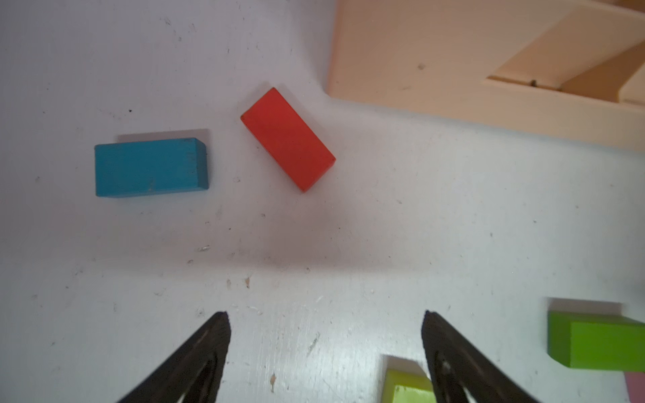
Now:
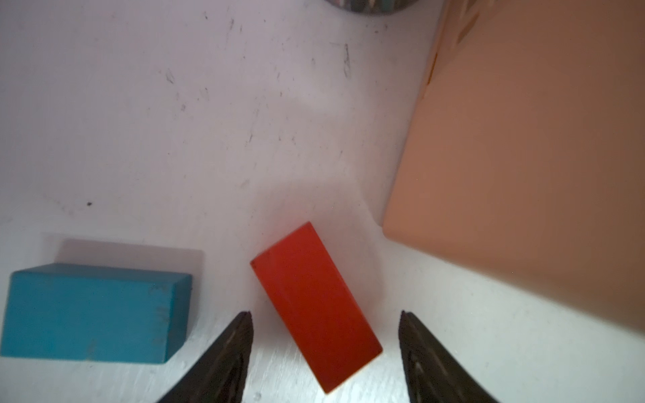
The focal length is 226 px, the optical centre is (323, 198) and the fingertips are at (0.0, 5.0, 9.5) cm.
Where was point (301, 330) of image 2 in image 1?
[278, 151]
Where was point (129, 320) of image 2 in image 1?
[172, 162]
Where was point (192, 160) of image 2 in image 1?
[192, 71]
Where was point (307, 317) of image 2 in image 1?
[282, 143]
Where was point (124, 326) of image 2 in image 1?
[169, 166]
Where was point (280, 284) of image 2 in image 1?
[261, 125]
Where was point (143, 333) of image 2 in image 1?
[181, 169]
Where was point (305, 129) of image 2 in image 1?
[264, 39]
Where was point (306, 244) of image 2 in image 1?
[275, 101]
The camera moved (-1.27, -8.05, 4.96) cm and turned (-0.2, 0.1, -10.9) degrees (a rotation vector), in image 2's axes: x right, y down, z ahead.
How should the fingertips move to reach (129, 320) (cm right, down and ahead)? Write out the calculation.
Match in image 1: (172, 162)
Lens distortion: small
Without the rotation = (172, 162) rotated by (0.2, -0.1, 10.9) degrees = (181, 133)
Disparity in y = 133 - 320 = -187 px
Pixels from centre = 133 - 198 = -65 px
Depth = (focal length * move down - pixels from centre * move ahead) / disparity = (226 * (-8.05) - (-65) * 4.96) / (-187) = (-1819.3 - (-322.4)) / (-187) = -1496.9 / (-187) = 8.0 cm
Right of the camera: about -6.9 cm
Down from the camera: about 4.1 cm
From the fingertips = (right, down, depth) - fingertips = (-6.9, 4.1, 8.0) - (0.0, 5.0, 9.5) = (-6.9, -0.9, -1.5) cm
Between the fingers? no
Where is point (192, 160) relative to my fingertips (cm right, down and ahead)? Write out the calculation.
Match in image 1: (192, 71)
Lens distortion: small, but non-square pixels can throw off triangulation
Depth by eye: about 10.4 cm
Right of the camera = (x - centre x) * depth / focal length = (192 - 323) * 10.4 / 226 = -6.0 cm
Down from the camera = (y - centre y) * depth / focal length = (160 - 198) * 10.4 / 226 = -1.7 cm
From the fingertips = (right, down, depth) - fingertips = (-6.0, -1.7, 10.4) - (0.0, 5.0, 9.5) = (-6.0, -6.7, 0.9) cm
Between the fingers? no
